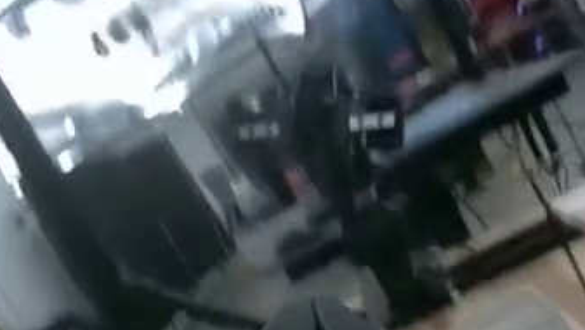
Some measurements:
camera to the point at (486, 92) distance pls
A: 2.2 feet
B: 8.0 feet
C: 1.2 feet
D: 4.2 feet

D

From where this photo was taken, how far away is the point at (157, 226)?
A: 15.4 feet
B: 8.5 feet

A

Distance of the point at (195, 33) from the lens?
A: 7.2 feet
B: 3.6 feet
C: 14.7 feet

C

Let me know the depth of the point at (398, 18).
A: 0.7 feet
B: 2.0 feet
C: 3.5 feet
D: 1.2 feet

C

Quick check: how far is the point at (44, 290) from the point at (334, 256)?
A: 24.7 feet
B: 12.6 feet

B

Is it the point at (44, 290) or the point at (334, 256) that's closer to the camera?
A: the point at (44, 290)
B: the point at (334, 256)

B

